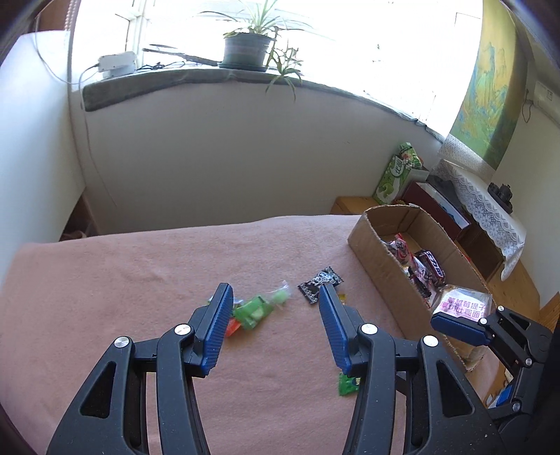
Tell me how far into the scene the point at (315, 52) sits, measured from the camera. In centimetres, please. Tell me briefly. About 100.3 cm from the camera.
I need to know which of the point at (382, 301) and the point at (407, 146) is farther from the camera. Tell me briefly. The point at (407, 146), it's more distant.
How much farther off is the point at (164, 202) than the point at (350, 333)? In centimetres, please. Tell me briefly. Estimated 55.8 cm.
